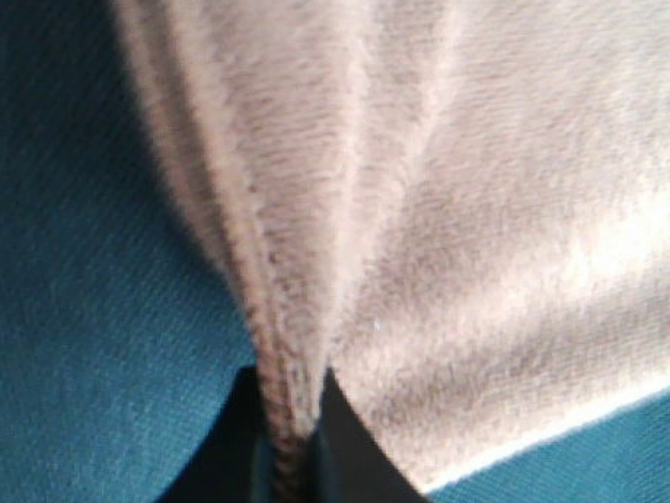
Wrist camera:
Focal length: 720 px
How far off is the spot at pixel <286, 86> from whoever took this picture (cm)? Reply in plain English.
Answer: Approximately 13.4 cm.
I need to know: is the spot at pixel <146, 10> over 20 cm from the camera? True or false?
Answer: false
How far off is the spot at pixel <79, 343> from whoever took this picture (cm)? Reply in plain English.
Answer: Depth: 14.0 cm.
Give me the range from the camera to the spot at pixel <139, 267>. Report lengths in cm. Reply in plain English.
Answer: It's roughly 14.0 cm from the lens.
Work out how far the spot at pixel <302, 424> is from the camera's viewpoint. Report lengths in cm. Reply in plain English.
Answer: The spot at pixel <302, 424> sits about 9.7 cm away.
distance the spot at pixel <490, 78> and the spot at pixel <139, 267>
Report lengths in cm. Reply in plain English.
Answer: I get 8.5 cm.
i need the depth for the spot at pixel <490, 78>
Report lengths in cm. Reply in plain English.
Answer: Roughly 15.9 cm from the viewpoint.
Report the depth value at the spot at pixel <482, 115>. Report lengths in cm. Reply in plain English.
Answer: 16.1 cm.
